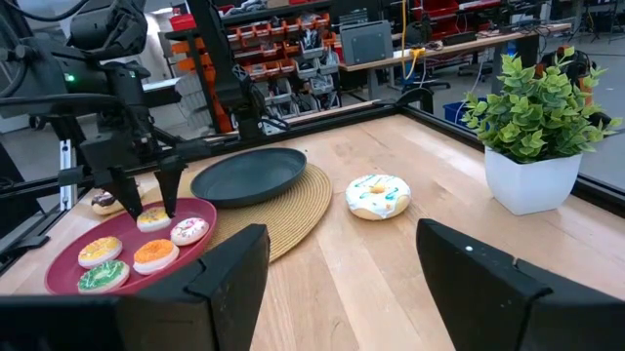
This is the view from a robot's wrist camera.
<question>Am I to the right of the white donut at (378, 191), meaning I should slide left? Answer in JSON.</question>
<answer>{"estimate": false}</answer>
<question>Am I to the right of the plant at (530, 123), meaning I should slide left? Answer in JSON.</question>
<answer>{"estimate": false}</answer>
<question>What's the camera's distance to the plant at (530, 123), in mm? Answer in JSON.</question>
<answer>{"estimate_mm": 309}</answer>
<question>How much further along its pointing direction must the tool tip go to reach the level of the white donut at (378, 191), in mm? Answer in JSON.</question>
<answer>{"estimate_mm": 270}</answer>
